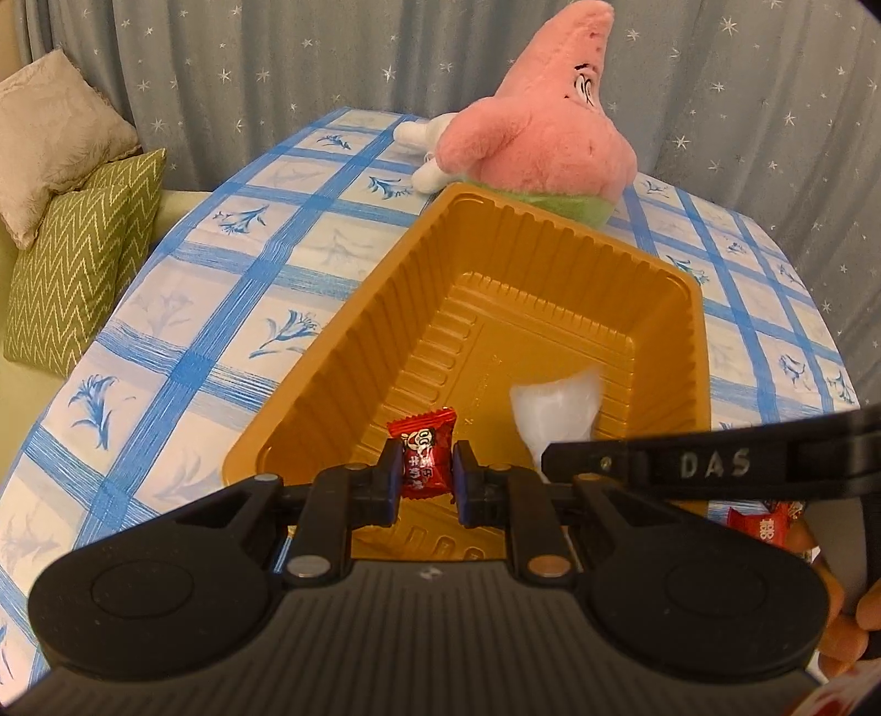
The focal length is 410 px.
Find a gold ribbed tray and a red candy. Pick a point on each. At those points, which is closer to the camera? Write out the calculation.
Gold ribbed tray: pixel (352, 325), depth ≈ 20.8 cm
Red candy: pixel (422, 453), depth ≈ 14.8 cm
Comparison: 14.8 < 20.8
Closer to the camera: red candy
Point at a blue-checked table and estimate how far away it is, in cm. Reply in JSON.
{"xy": [232, 308], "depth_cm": 29.1}
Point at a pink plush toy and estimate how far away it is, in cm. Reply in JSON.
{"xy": [545, 137], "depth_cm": 28.6}
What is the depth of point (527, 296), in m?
0.324
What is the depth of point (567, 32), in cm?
26.8
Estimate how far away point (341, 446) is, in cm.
21.8
